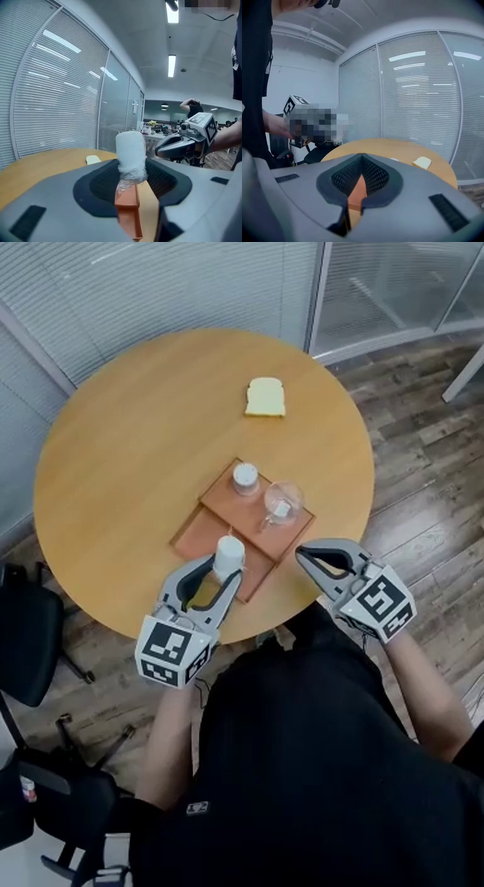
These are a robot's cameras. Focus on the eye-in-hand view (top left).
The range from the camera to the surface at x=181, y=57 is 1.87 m.
The surface at x=159, y=63 is at a depth of 2.47 m.
The surface at x=181, y=57 lies at a distance from the surface at x=135, y=94 of about 2.39 m.
The segment joining the surface at x=128, y=166 and the surface at x=191, y=64 has a length of 4.15 m.
The photo places the surface at x=165, y=60 at a depth of 2.19 m.
The surface at x=163, y=81 is farther from the camera than the surface at x=135, y=94 by 0.71 m.
The camera is separated from the surface at x=191, y=64 by 1.96 m.
The estimated depth of the surface at x=128, y=166 from the camera is 0.10 m.
